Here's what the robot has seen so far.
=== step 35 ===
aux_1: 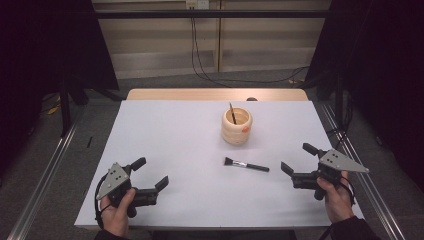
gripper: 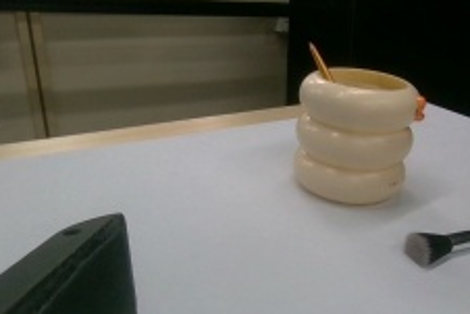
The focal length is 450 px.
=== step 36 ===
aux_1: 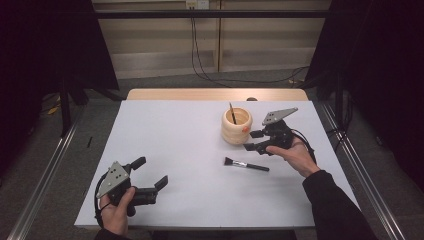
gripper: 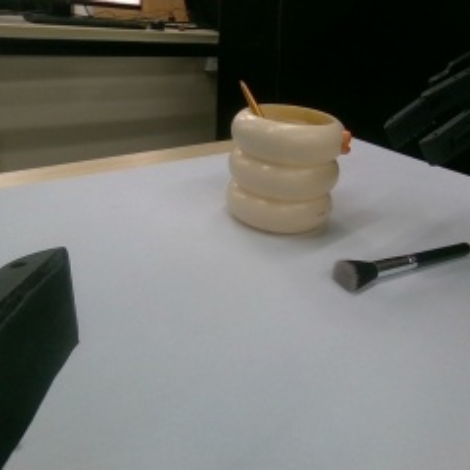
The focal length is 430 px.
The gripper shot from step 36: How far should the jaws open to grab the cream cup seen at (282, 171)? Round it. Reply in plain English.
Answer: A gripper closing on the cream cup seen at (282, 171) needs an opening of about 10 cm.
